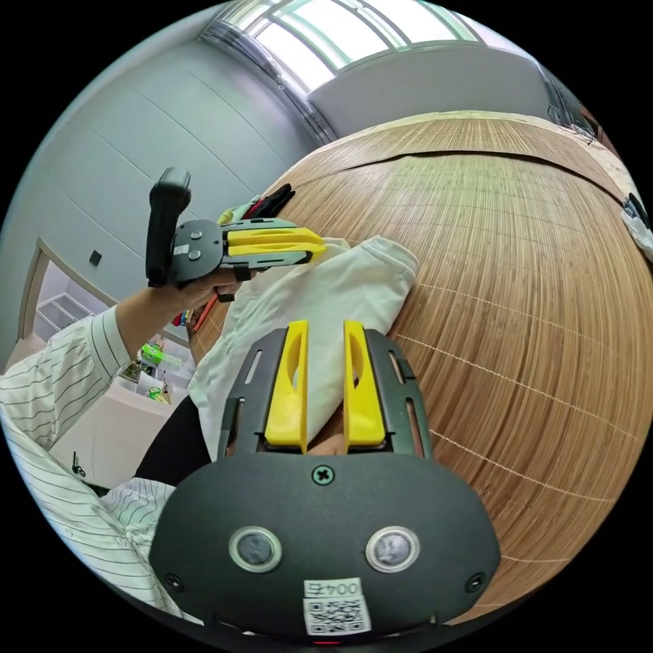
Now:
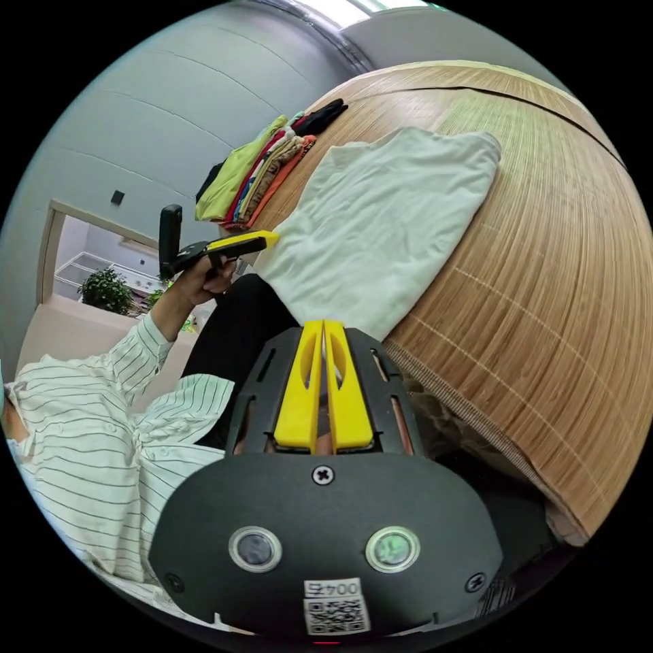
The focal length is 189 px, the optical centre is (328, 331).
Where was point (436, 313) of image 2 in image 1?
hidden
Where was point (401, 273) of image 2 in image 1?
hidden
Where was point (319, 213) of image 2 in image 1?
[235, 350]
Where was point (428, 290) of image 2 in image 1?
hidden
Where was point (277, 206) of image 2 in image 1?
[216, 317]
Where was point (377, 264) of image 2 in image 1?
hidden
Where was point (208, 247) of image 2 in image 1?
moved
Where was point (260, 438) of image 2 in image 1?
on the gripper
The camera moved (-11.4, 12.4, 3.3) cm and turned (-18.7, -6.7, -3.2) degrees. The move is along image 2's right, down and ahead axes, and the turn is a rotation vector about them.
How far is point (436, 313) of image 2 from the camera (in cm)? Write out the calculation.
Same point in image 1: hidden, so can't triangulate
Estimated depth ~ 17.1 cm
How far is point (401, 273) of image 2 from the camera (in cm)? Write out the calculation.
Same point in image 1: hidden, so can't triangulate
Estimated depth ~ 19.5 cm
